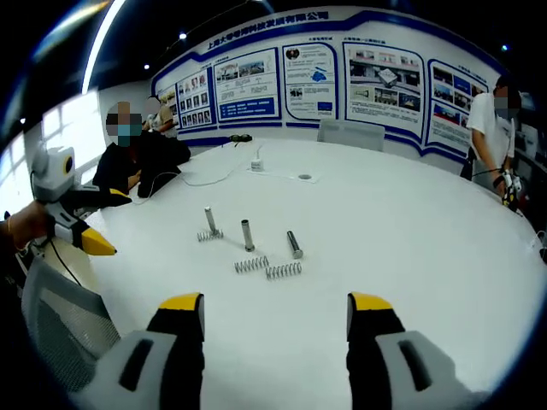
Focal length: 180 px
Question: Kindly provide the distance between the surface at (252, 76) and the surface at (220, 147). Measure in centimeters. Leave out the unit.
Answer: 177.5

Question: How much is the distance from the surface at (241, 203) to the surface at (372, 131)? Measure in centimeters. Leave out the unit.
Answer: 91.6

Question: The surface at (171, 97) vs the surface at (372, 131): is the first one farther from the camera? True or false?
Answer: true

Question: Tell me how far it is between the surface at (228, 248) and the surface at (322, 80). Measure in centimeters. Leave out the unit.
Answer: 220.4

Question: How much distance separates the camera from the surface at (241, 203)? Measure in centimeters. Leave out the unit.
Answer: 43.3

